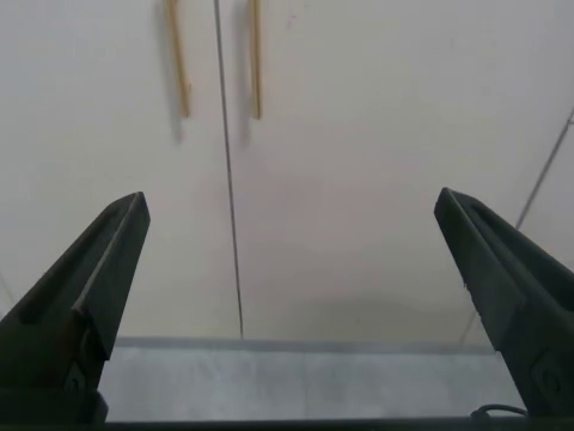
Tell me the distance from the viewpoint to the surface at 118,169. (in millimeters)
490 mm
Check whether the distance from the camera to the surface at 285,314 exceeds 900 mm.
no
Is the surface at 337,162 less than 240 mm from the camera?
no
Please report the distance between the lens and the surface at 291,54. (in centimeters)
41.4 cm
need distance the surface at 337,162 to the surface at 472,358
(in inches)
25.1 in
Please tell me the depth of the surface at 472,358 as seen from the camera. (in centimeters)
87.0 cm
